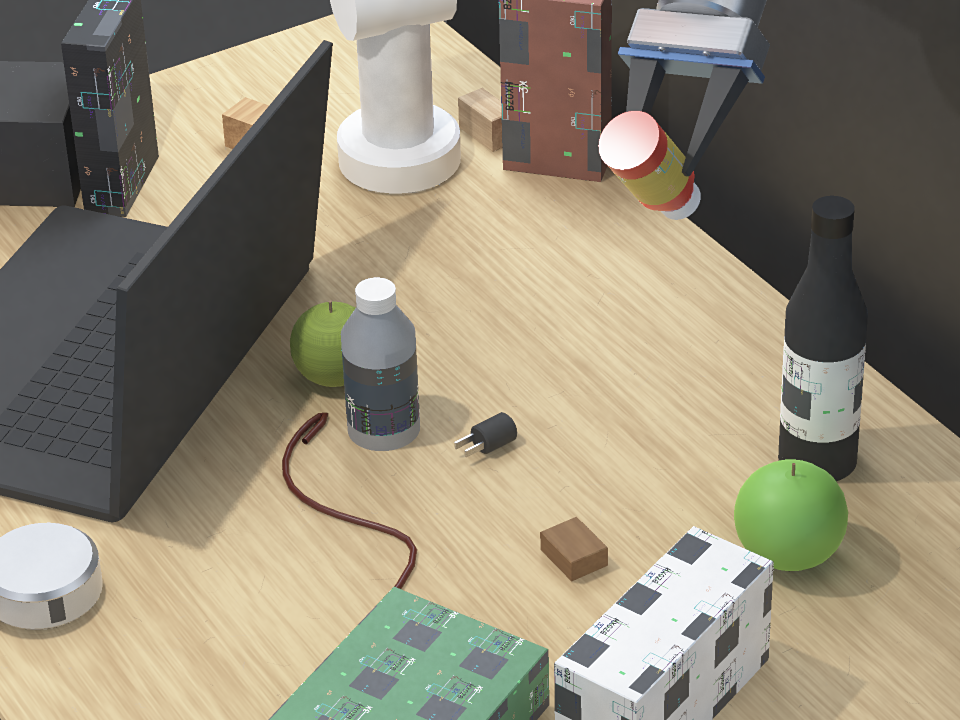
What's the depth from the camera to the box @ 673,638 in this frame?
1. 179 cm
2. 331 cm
1
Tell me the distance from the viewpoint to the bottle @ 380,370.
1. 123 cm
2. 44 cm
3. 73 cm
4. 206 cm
4
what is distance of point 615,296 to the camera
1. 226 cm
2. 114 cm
1
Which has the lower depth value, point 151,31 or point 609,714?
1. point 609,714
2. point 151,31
1
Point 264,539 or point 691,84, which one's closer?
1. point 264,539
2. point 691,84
1
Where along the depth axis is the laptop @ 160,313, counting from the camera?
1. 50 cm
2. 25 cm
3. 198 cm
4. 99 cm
3
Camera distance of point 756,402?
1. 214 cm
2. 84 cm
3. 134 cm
1
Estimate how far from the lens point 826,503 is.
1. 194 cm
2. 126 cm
1
